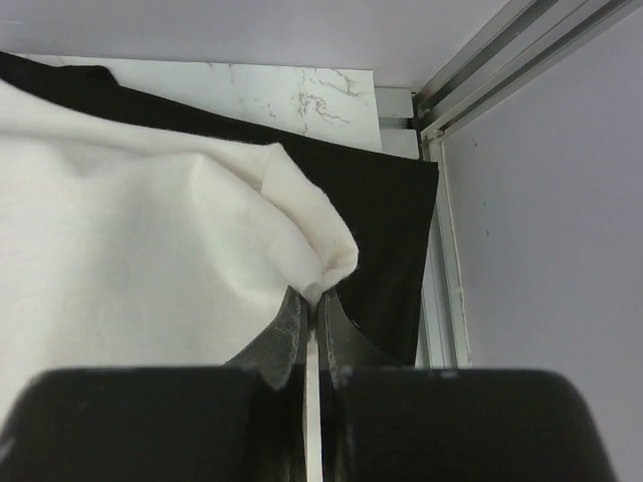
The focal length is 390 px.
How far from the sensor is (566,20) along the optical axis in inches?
7.05

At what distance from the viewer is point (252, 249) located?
0.168m

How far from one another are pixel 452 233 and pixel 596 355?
118mm

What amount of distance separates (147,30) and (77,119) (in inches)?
2.19

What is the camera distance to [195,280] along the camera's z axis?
0.185m

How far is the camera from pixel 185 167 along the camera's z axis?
0.597ft

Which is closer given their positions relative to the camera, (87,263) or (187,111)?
(87,263)

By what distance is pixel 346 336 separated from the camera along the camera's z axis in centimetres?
9.5

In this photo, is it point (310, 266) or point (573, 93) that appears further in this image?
point (573, 93)

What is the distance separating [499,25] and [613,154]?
0.089 m

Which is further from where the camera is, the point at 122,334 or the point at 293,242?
the point at 122,334

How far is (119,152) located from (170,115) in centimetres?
3.9

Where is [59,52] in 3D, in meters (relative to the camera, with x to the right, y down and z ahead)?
(-0.135, -0.098, 0.202)

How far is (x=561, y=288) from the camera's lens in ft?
0.664

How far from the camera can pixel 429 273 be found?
0.892 feet

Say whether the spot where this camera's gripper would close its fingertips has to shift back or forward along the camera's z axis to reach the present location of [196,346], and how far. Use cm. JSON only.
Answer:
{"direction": "forward", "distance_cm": 3.6}

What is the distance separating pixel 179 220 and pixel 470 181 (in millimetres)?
189

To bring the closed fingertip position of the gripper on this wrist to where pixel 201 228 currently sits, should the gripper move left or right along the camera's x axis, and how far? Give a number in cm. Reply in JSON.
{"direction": "left", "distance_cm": 5.3}

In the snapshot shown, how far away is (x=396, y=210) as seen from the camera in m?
0.239

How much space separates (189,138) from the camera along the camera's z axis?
18.7cm

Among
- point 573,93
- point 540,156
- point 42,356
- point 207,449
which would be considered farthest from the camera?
point 540,156

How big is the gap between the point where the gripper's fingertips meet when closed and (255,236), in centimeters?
3.7

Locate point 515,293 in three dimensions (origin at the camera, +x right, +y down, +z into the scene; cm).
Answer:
(11.7, 3.1, 23.3)

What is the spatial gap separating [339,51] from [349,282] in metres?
0.133

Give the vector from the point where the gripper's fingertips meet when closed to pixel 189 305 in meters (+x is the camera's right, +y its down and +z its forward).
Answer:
(-0.060, 0.010, 0.036)

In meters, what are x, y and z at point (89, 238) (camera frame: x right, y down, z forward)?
(-0.103, -0.002, 0.175)

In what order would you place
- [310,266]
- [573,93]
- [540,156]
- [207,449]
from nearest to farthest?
[207,449] < [310,266] < [573,93] < [540,156]
